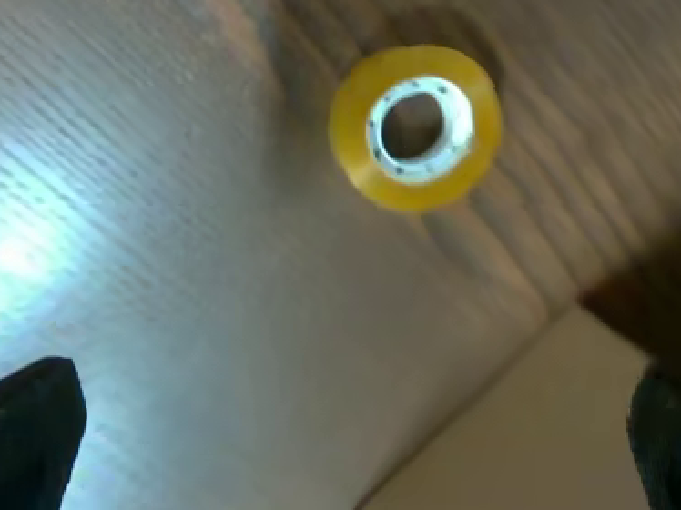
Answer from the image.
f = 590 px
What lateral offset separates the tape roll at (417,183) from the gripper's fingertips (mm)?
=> 22 mm right, approximately.
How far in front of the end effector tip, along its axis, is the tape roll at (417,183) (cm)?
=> About 10.5 cm, forward only.
